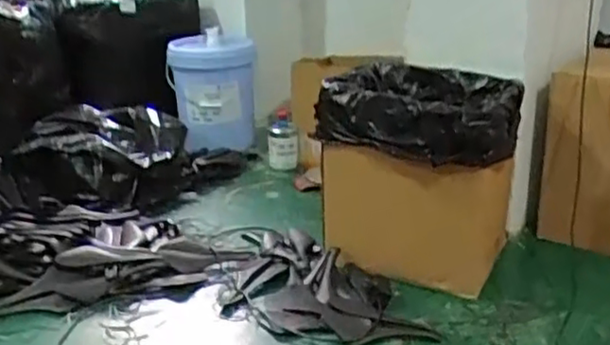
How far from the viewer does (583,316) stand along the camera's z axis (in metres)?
1.324

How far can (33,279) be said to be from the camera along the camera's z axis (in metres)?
1.398

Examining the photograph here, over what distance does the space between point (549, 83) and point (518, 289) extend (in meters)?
0.515

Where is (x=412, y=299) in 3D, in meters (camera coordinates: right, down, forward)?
(0.228, 0.267, 1.407)

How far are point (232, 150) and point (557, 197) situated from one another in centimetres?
110.9

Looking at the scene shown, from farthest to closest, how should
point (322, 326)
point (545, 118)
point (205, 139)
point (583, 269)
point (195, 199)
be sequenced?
1. point (205, 139)
2. point (195, 199)
3. point (545, 118)
4. point (583, 269)
5. point (322, 326)

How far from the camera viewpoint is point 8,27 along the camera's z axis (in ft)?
5.893

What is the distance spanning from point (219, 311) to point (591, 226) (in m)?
0.883

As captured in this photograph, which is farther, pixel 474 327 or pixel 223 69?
pixel 223 69

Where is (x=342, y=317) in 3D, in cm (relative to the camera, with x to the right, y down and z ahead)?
(7.5, 28.9, 132.5)

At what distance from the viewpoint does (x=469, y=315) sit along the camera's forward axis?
137.5 cm

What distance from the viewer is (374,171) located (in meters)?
1.413

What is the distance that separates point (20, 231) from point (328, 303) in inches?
26.80

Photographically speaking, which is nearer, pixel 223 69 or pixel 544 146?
pixel 544 146

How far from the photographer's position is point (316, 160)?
7.075ft

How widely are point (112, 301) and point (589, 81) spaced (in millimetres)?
1143

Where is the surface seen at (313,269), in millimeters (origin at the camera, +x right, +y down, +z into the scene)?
(19, 213, 1465)

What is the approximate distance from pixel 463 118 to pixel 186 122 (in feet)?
3.155

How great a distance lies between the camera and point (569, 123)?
1.540 m

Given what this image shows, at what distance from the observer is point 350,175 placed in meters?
1.408

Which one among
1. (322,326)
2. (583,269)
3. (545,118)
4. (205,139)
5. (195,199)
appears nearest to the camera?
(322,326)

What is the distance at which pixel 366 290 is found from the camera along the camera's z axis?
1.397 metres

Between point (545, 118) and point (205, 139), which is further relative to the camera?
point (205, 139)
